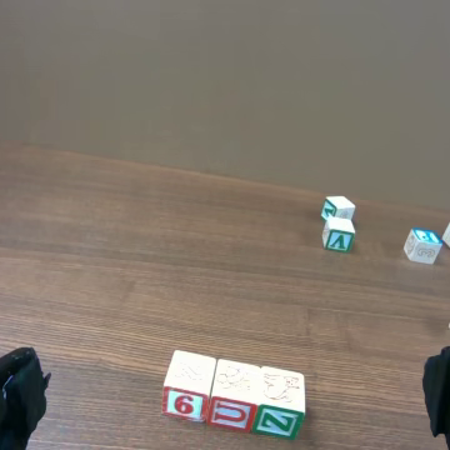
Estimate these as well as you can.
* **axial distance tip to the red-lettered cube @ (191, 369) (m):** 0.126
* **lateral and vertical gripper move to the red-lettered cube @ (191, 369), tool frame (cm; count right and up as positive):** -3.2, -12.9
